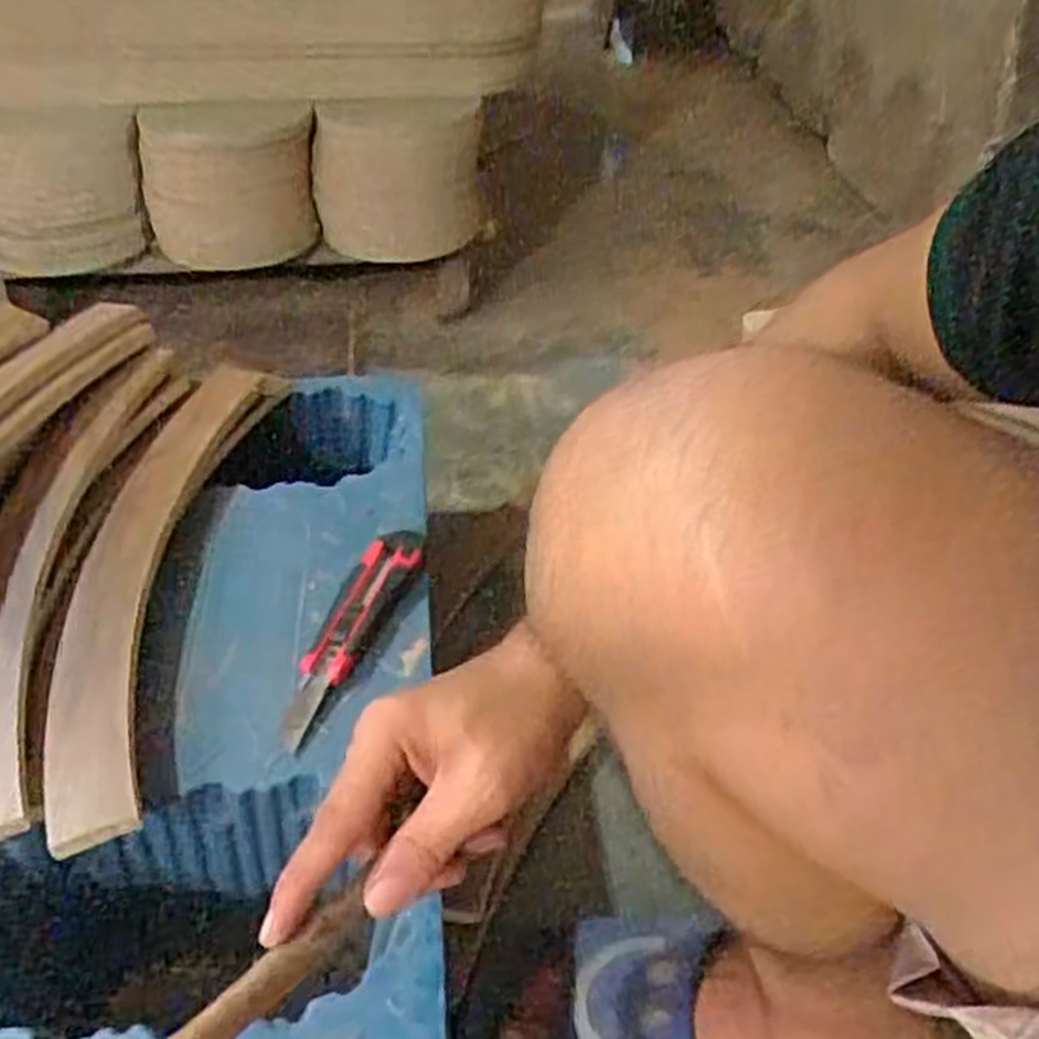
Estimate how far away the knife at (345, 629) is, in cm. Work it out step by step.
Edge pixels: (419, 533), (284, 742)
Physical span across the view ≈ 17.0 cm
Apparent span = √((419 - 284)² + (742 - 533)²) = 249 px
Focal length ≈ 990 px
Depth = focal length × physical span / apparent span = 990 × 17.0 / 249 = 67.6 cm
